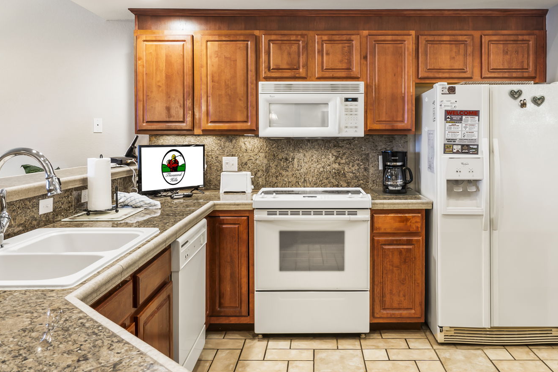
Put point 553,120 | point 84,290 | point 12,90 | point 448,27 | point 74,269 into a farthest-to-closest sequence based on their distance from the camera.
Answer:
point 12,90 → point 448,27 → point 553,120 → point 74,269 → point 84,290

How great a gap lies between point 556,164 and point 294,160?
1.81 metres

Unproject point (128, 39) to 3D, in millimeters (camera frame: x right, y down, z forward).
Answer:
(-1181, -1170, 3331)

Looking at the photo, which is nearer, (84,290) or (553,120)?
(84,290)

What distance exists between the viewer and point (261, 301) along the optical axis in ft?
9.12

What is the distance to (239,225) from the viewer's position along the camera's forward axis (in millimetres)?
2791

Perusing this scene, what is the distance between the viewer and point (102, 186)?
87.2 inches

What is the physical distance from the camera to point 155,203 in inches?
96.9

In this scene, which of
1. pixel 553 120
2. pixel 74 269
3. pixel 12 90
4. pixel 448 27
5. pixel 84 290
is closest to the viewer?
pixel 84 290

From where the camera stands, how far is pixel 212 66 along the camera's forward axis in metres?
2.98

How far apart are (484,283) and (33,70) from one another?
3.65 meters

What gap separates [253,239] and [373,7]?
1790 mm

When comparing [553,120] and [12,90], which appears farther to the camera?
[12,90]

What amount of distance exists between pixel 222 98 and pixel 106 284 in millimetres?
1948

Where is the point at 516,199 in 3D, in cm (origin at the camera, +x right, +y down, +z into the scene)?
(148, 8, 248)

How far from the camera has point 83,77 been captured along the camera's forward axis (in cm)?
338

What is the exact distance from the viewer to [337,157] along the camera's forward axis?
3.26 metres

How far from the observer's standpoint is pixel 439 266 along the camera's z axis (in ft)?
8.47

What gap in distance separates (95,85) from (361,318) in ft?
8.73

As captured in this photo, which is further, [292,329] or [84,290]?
[292,329]

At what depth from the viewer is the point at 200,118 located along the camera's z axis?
305 centimetres

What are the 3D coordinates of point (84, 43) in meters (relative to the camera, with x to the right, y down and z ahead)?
(-1.52, -1.13, 3.35)

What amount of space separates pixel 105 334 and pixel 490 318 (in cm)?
243
